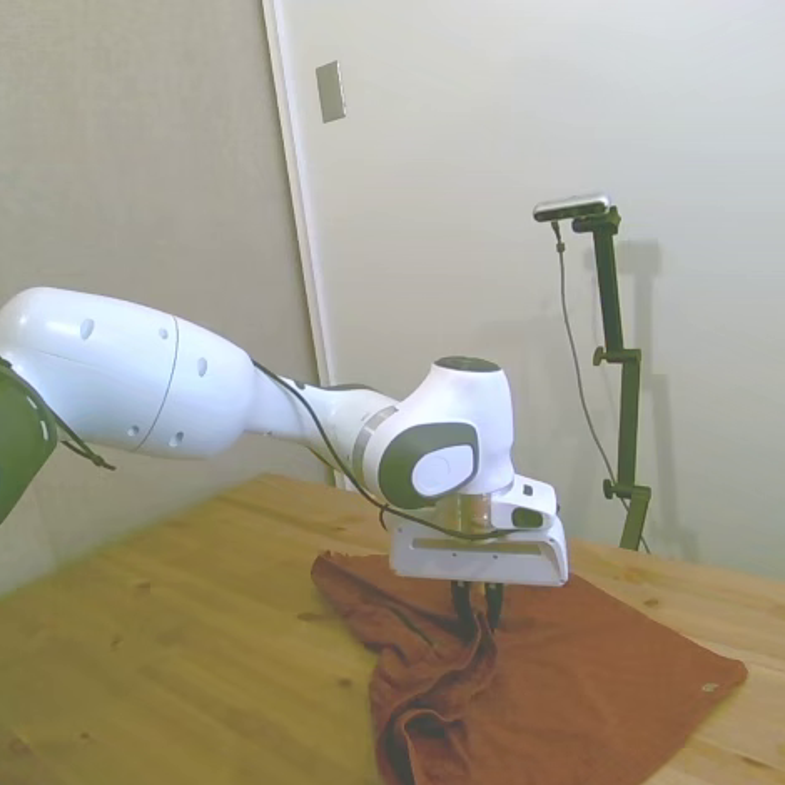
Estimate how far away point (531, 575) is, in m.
0.719
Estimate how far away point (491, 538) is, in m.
0.709
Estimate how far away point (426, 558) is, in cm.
74.7
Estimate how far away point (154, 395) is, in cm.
46.6
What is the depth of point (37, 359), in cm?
43.0
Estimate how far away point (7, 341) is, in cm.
43.2
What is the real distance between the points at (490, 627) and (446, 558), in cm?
10.2
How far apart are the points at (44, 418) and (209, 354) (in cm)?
12.2
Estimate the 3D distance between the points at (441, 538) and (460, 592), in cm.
7.3
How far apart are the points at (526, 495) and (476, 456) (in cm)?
9.8
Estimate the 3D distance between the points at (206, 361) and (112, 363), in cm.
6.5
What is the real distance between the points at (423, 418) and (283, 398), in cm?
13.9
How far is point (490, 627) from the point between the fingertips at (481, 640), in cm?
3.3
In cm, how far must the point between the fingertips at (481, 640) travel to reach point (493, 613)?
5.1
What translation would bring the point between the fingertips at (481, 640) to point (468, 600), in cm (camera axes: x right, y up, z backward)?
-2.0, 5.5, 2.7
